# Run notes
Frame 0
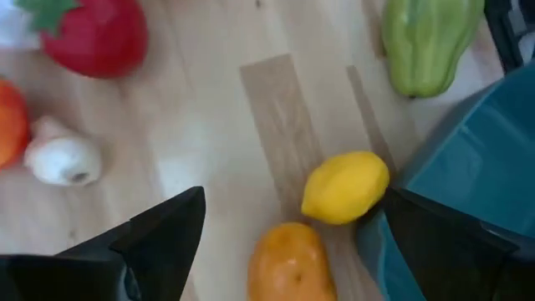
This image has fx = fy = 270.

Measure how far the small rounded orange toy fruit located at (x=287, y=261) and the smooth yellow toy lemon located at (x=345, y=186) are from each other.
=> approx. 2.5 inches
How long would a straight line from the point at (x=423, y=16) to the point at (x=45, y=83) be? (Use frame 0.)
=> approx. 11.7 inches
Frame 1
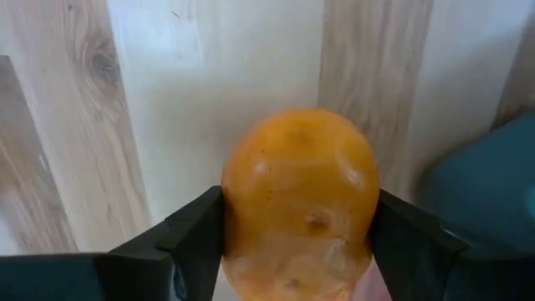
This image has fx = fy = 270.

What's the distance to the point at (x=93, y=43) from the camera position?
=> approx. 4.5 inches
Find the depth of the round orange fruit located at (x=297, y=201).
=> approx. 3.3 inches
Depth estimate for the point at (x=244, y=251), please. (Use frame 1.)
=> approx. 3.6 inches
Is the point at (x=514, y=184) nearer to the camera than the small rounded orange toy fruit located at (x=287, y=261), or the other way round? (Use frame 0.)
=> the small rounded orange toy fruit located at (x=287, y=261)
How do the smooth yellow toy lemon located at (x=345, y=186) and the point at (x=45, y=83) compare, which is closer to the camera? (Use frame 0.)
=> the smooth yellow toy lemon located at (x=345, y=186)
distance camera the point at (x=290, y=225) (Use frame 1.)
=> approx. 3.4 inches
